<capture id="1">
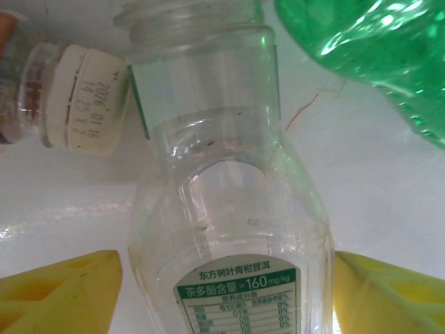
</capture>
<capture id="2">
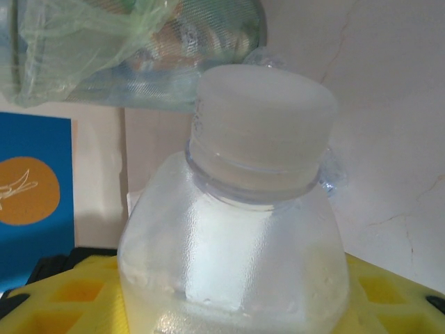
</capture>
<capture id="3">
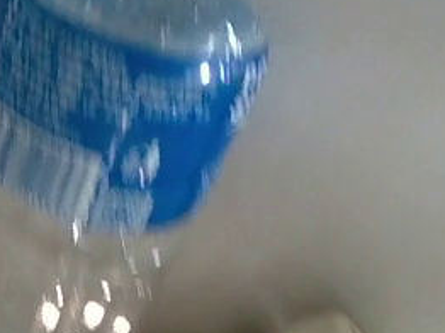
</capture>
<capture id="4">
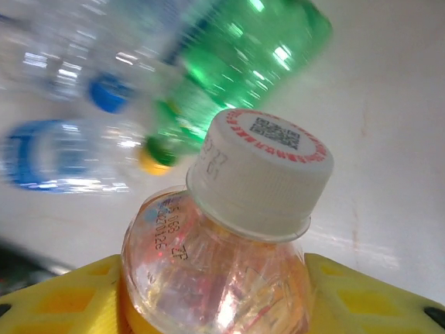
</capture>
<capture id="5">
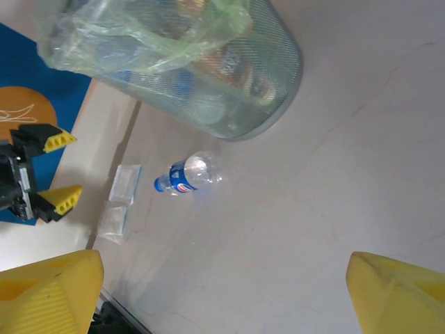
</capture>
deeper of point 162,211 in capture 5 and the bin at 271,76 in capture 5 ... point 162,211 in capture 5
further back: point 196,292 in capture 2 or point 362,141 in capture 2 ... point 362,141 in capture 2
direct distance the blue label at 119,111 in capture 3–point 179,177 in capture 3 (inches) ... 0.8
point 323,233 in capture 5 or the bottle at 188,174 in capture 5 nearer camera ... point 323,233 in capture 5
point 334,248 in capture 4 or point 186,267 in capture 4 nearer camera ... point 186,267 in capture 4
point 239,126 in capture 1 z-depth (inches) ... 3.8
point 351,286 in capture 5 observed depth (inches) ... 3.6
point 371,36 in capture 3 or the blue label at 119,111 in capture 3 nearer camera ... blue label at 119,111 in capture 3
